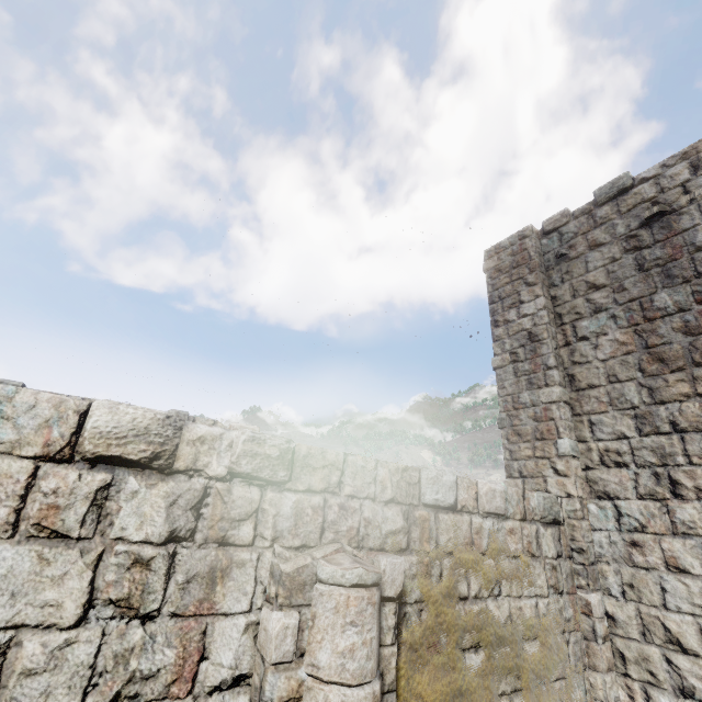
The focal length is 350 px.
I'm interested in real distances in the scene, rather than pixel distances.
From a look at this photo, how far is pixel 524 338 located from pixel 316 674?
688cm

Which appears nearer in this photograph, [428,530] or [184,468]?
[184,468]

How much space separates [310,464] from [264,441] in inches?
21.8

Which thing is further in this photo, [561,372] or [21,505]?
[561,372]

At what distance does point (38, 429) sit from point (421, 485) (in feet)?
12.1

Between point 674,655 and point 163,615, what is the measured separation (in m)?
6.51

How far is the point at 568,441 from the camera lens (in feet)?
20.5

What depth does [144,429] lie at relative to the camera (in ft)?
8.93

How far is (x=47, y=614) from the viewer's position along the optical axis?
7.18 feet

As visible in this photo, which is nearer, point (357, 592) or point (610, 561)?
point (357, 592)

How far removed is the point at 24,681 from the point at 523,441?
723 cm

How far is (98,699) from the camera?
7.25 feet

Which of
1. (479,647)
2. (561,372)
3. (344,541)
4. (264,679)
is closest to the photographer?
(264,679)

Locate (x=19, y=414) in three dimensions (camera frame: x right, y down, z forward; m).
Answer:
(-2.25, 0.43, 2.38)

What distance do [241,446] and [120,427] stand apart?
37.3 inches

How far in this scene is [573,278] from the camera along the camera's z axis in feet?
24.3

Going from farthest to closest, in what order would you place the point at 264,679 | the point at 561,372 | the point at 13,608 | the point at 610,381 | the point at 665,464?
the point at 561,372 → the point at 610,381 → the point at 665,464 → the point at 264,679 → the point at 13,608

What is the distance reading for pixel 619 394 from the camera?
6.12 m

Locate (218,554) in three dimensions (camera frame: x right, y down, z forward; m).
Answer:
(-1.06, 1.63, 2.82)

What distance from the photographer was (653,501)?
5.36 m

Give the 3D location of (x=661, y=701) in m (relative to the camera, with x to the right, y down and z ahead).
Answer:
(4.17, 4.70, 4.71)

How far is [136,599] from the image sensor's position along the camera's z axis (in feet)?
8.04

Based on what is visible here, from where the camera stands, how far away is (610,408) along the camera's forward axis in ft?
20.2
